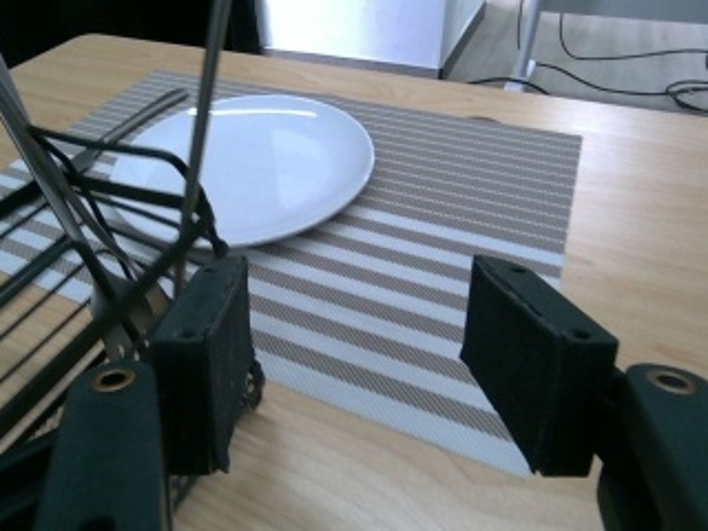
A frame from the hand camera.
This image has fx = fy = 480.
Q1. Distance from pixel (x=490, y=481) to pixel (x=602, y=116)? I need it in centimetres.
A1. 34.5 cm.

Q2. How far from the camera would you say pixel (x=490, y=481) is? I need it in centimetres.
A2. 21.4 cm.

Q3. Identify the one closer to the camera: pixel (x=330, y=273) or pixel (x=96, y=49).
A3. Pixel (x=330, y=273).

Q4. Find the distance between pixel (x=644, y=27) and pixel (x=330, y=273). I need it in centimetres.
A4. 235.4 cm.

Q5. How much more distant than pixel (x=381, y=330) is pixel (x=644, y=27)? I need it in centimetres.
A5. 179.4 cm.

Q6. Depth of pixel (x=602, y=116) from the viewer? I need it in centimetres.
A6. 42.9 cm.

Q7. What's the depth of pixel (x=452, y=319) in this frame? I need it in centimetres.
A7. 27.6 cm.

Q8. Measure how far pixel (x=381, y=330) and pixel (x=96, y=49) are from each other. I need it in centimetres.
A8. 55.8 cm.

